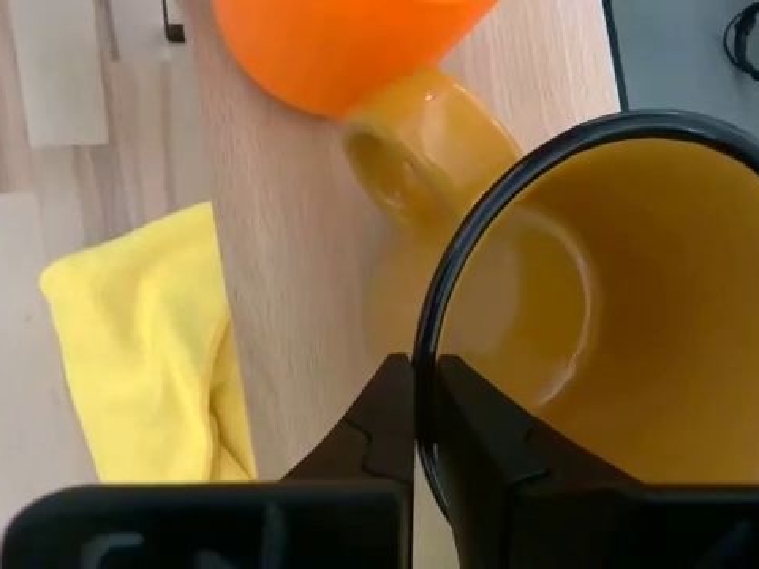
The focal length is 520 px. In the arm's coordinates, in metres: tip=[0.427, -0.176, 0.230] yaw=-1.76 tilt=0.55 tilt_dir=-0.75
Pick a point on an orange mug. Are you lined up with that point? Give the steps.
Orange mug: at (321, 49)
Spot straight below the gripper: (338, 358)
Gap right in the picture ~ -0.017 m
Gap up in the picture ~ 0.091 m
Picture right, in the arm's axes = (cos(yaw), sin(yaw)) = (cos(-1.76), sin(-1.76)) = (-0.188, -0.982)
Picture up, in the arm's axes = (-sin(yaw), cos(yaw)) = (0.982, -0.188)
Move = gap right * picture right + gap up * picture up = -0.017 * (-0.188, -0.982) + 0.091 * (0.982, -0.188) = (0.093, 0.000) m
New position = tip + move = (0.427, -0.176) + (0.093, 0.000) = (0.520, -0.176) m
Distance to move = sqrt(0.093**2 + 0.000**2) = 0.093 m
Lined up (within 0.02 m)? 0.093 >= 0.02, so no
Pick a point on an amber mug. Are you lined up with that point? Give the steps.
Amber mug: at (620, 260)
Spot straight below the gripper: (338, 358)
Gap right in the picture ~ 0.065 m
Gap up in the picture ~ 0.030 m
Picture right, in the arm's axes = (cos(yaw), sin(yaw)) = (cos(-1.76), sin(-1.76)) = (-0.188, -0.982)
Picture up, in the arm's axes = (-sin(yaw), cos(yaw)) = (0.982, -0.188)
Move = gap right * picture right + gap up * picture up = 0.065 * (-0.188, -0.982) + 0.030 * (0.982, -0.188) = (0.017, -0.069) m
New position = tip + move = (0.427, -0.176) + (0.017, -0.069) = (0.444, -0.245) m
Distance to move = sqrt(0.017**2 + (-0.069)**2) = 0.071 m
Lined up (within 0.02 m)? 0.071 >= 0.02, so no
